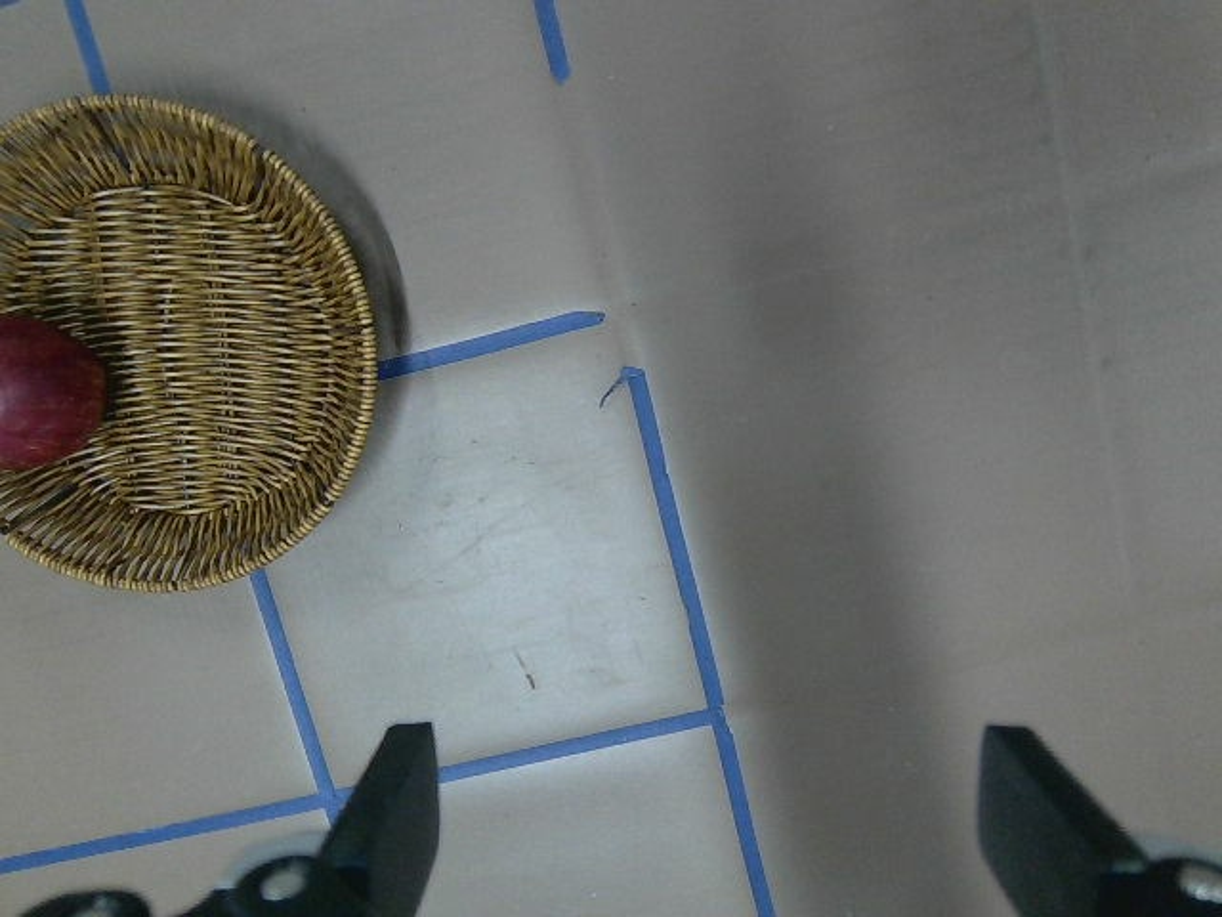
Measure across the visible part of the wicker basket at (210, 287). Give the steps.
True size: about 24.3 cm
Edge pixels: (189, 107), (189, 589)
Size in the image = 589 - 107 = 482 px
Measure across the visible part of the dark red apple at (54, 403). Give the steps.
True size: about 6.8 cm
Edge pixels: (54, 327), (54, 461)
Size in the image = 461 - 327 = 134 px
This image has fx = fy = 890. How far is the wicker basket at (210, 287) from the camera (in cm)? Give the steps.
Distance from the camera = focal length * true size / size in the image = 890 * 24.3 / 482 = 44.9 cm
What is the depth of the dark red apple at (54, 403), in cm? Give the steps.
Distance from the camera = focal length * true size / size in the image = 890 * 6.8 / 134 = 45.2 cm
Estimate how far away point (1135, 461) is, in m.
0.48
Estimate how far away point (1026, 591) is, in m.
0.49
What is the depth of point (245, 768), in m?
0.53
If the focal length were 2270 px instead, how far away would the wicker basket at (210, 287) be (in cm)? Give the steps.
Distance from the camera = focal length * true size / size in the image = 2270 * 24.3 / 482 = 114.4 cm
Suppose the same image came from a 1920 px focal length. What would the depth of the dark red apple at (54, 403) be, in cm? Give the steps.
Distance from the camera = focal length * true size / size in the image = 1920 * 6.8 / 134 = 97.4 cm
